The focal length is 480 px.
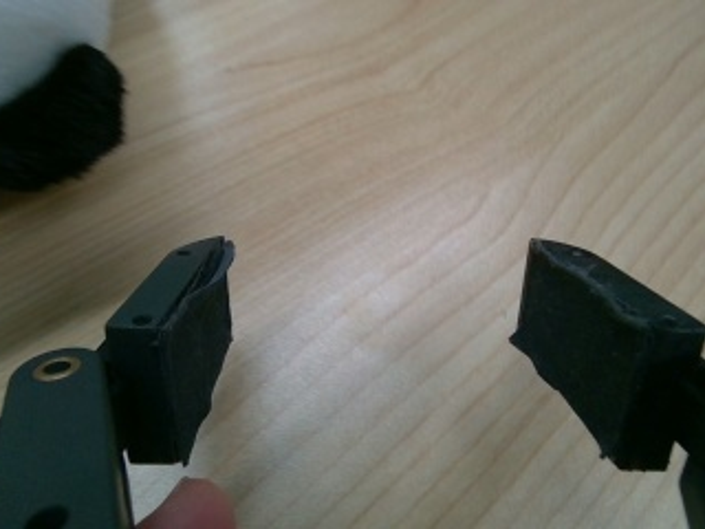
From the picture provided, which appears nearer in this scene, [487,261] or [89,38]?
[89,38]

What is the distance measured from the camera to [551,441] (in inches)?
4.50

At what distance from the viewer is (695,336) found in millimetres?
67

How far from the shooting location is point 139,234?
0.131 meters

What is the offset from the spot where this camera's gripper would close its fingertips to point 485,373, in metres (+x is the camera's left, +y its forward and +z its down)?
(-0.030, 0.008, 0.020)

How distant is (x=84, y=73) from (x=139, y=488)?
8.4cm

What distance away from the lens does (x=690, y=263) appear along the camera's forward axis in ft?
0.476

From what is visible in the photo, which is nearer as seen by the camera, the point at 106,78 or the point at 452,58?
the point at 106,78

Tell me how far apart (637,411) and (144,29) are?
0.645 feet

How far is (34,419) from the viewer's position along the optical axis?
0.055m

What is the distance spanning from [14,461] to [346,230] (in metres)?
0.101

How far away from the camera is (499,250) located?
0.141 metres

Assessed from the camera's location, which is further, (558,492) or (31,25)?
(558,492)

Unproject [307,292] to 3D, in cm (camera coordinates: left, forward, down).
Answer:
(1.2, 12.7, 0.7)

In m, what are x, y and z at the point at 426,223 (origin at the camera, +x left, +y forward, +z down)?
(-0.022, 0.143, -0.012)

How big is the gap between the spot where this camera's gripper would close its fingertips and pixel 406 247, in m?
0.030

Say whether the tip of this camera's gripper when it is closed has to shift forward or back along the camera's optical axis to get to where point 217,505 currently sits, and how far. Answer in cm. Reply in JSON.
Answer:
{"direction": "back", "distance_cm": 2.9}

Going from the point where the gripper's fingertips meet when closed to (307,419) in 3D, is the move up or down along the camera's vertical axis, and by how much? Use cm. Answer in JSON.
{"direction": "down", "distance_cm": 2.9}

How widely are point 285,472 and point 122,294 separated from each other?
0.062 m

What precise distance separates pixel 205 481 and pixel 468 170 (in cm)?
11.7

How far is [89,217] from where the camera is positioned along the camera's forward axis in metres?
0.133

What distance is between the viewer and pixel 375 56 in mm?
182

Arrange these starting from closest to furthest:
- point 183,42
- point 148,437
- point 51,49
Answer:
1. point 148,437
2. point 51,49
3. point 183,42

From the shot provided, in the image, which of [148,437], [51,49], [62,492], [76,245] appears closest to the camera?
[62,492]

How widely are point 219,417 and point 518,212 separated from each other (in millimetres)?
104

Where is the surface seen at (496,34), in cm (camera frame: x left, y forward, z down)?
(-5.9, 19.7, -9.4)

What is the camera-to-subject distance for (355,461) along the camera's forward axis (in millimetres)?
107
